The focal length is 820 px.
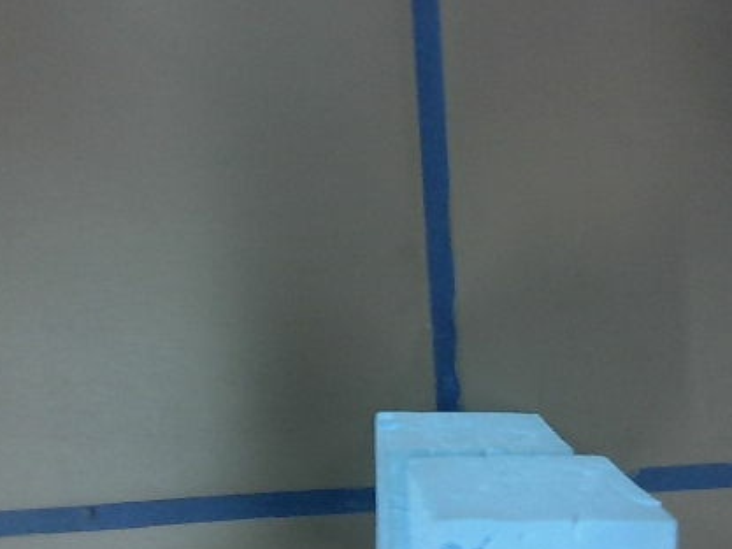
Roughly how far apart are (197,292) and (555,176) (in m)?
0.134

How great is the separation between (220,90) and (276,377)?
0.339 feet

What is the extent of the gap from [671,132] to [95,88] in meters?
0.200

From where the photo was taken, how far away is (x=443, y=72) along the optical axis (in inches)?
11.25

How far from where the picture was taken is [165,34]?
28.6 cm

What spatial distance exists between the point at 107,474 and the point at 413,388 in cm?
11.8

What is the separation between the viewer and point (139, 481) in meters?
0.305

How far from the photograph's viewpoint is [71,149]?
0.959 ft

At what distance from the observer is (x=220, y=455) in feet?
0.996

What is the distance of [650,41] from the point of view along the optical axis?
0.283m

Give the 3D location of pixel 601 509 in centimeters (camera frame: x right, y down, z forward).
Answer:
(5.6, 5.6, 19.1)

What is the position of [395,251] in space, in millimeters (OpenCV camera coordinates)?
(11, -8, 294)

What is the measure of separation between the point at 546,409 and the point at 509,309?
0.040 m

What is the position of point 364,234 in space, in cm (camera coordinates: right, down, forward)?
(-0.1, -1.4, 29.3)

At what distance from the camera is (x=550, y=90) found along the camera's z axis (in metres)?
0.286

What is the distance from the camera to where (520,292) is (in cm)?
29.5

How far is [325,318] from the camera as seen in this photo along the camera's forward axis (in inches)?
11.69

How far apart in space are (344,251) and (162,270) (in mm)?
65
